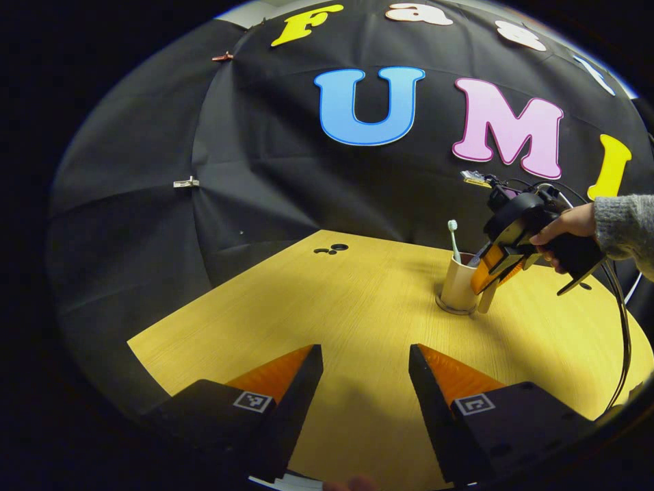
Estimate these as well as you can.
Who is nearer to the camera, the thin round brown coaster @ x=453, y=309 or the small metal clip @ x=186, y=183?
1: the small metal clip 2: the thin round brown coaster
2
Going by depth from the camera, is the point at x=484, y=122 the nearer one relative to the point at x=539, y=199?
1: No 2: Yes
1
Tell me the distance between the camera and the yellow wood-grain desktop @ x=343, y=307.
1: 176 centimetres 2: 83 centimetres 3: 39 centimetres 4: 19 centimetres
3
